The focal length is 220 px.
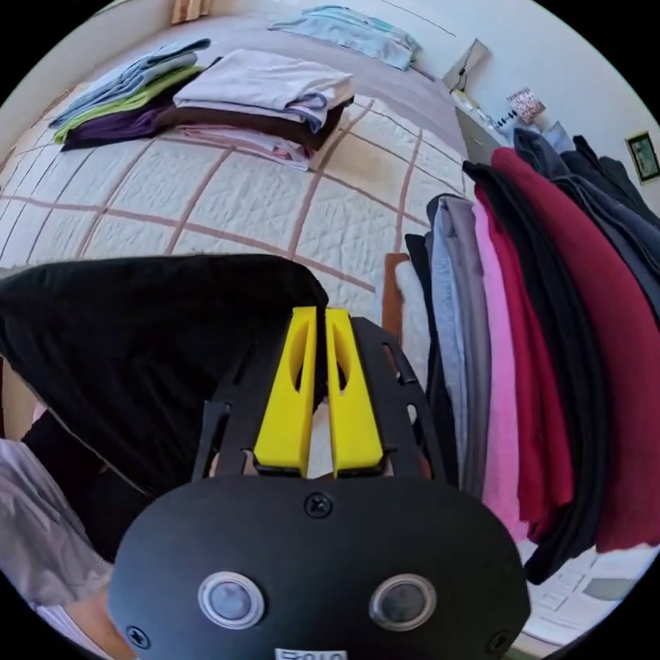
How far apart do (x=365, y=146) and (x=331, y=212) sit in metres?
0.23

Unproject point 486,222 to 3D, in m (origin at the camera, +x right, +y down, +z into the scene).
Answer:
(0.125, -0.086, 0.141)

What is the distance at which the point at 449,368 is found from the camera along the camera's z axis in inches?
5.90

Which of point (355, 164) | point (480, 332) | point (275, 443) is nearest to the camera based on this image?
point (275, 443)

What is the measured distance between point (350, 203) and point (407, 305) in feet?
0.76

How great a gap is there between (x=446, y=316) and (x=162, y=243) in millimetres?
366

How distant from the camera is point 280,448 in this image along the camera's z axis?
0.06 m

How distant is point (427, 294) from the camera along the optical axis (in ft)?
0.74

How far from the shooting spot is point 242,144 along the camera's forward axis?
0.30m

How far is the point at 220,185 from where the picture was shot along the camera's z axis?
29.5 cm

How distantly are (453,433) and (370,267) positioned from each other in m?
0.28

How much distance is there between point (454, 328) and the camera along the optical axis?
15.6 centimetres

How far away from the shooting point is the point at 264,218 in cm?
31.1

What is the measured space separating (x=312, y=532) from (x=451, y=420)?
0.471 feet

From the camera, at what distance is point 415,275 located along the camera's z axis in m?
0.26

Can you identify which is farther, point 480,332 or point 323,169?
point 323,169

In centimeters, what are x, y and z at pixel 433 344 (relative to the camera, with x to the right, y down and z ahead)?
(9.8, 1.3, 19.8)

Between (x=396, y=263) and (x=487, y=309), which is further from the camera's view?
(x=396, y=263)

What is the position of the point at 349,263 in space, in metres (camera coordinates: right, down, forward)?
(0.032, -0.106, 0.346)

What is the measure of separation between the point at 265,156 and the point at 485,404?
0.47 m

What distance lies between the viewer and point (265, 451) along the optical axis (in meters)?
0.06

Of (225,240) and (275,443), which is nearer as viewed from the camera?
(275,443)

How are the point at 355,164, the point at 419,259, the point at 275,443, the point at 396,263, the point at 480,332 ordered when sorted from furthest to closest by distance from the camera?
the point at 355,164, the point at 396,263, the point at 419,259, the point at 480,332, the point at 275,443
